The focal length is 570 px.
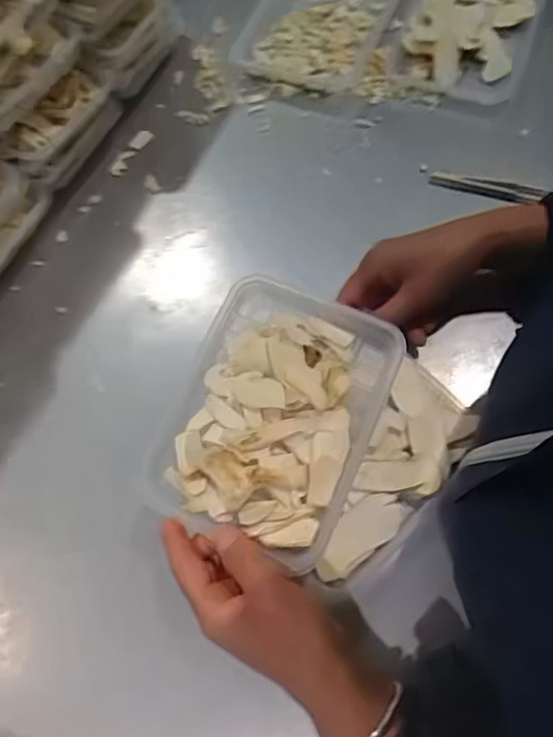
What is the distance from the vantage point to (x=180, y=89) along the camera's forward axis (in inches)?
26.00

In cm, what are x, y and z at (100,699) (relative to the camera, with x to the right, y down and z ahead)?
(-12.8, 24.0, 41.9)

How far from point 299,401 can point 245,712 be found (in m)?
0.223

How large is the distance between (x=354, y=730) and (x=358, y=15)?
71.4cm

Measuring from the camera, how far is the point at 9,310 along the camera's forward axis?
555 mm

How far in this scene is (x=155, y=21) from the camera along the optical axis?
0.645 metres

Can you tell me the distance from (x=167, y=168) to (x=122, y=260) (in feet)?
0.549

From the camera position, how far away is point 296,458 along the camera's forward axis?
0.393 m

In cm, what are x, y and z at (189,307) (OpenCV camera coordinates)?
(-8.3, -5.9, 54.8)

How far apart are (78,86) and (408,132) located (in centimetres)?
33.7

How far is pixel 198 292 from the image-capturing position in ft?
1.819

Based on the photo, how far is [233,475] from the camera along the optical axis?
1.267 ft

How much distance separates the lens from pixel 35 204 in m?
0.556

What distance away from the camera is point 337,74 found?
63.1 centimetres

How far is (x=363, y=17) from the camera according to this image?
66.5 centimetres

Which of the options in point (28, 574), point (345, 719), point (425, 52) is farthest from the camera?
point (425, 52)

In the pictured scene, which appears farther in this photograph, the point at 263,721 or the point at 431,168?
the point at 431,168

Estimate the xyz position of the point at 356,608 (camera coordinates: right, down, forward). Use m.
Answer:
(0.058, 0.174, 0.414)

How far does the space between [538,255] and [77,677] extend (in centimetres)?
47.8

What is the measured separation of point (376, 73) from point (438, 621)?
1.826ft

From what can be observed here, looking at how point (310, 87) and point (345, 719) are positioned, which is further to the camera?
point (310, 87)

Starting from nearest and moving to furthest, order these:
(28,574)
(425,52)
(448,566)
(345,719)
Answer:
(345,719) < (448,566) < (28,574) < (425,52)

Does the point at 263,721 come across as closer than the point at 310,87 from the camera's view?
Yes
